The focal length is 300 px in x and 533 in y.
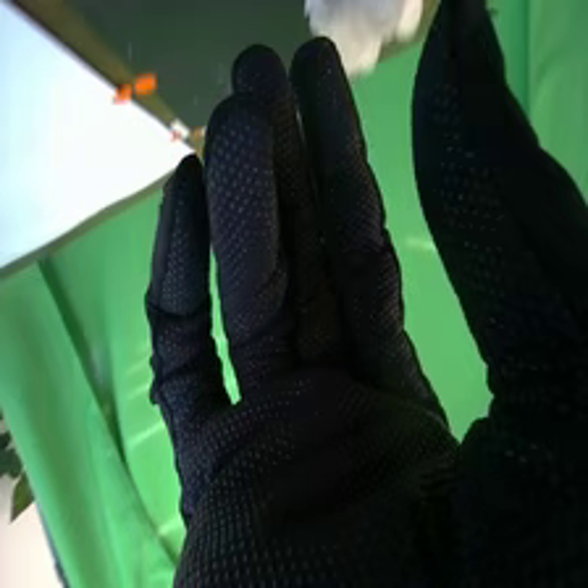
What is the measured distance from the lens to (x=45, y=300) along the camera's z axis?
2.663 feet

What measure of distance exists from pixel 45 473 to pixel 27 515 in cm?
275.5

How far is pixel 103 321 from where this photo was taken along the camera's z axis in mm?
841

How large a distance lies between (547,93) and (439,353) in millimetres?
526

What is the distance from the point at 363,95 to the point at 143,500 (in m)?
0.940

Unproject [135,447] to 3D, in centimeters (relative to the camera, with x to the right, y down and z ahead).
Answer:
(-48.1, 26.1, 87.7)

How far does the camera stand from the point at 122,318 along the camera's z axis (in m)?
0.846

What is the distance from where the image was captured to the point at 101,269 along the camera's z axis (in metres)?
0.829

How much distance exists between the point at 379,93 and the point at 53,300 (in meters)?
0.973

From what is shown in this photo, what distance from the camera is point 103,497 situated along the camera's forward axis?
0.884 meters

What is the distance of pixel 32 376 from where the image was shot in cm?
82.4

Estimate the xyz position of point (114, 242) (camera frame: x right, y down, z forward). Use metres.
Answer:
(-0.512, -0.077, 0.826)

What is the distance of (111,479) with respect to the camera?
87.7 centimetres

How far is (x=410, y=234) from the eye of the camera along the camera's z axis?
0.891 metres

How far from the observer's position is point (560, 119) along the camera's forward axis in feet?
2.863

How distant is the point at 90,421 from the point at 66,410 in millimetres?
66

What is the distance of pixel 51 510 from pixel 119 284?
437 millimetres

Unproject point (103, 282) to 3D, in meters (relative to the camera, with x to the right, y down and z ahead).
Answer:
(-0.546, -0.015, 0.833)
